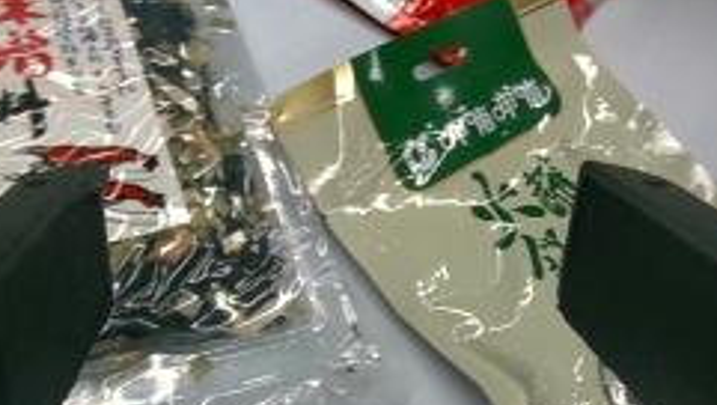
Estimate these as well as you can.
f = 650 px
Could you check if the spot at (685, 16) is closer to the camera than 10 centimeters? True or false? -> false
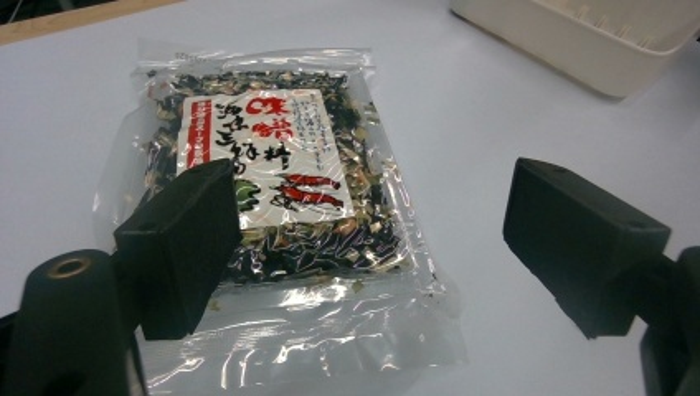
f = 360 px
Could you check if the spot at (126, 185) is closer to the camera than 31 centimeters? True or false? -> true
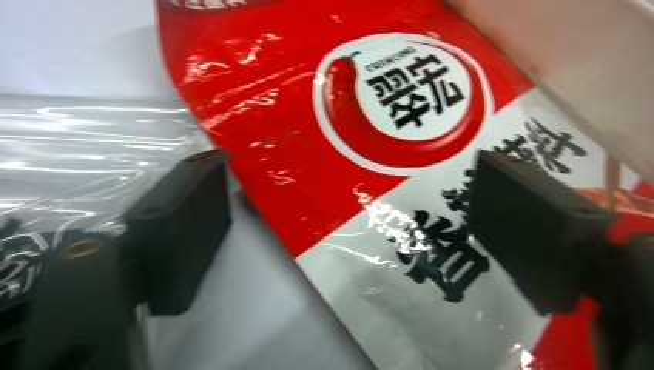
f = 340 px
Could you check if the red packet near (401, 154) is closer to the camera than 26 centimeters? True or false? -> true
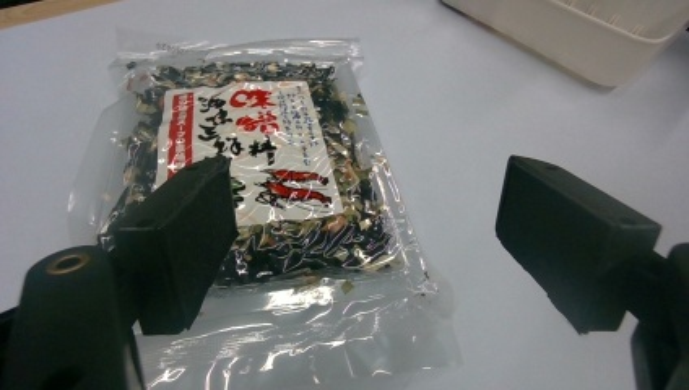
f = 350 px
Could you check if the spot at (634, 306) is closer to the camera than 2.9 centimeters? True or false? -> false
